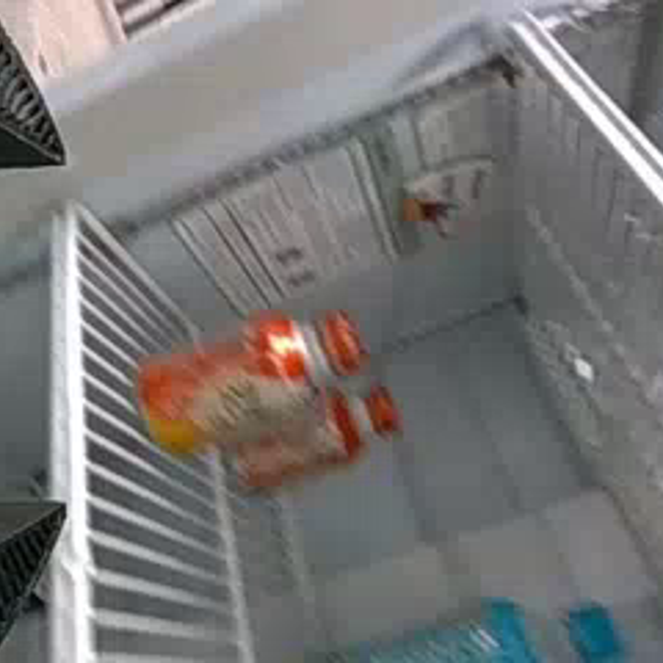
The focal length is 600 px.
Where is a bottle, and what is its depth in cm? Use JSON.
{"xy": [225, 390], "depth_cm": 33.6}
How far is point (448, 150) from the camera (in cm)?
41.8
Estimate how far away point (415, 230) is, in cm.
47.7
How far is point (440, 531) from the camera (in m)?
0.534
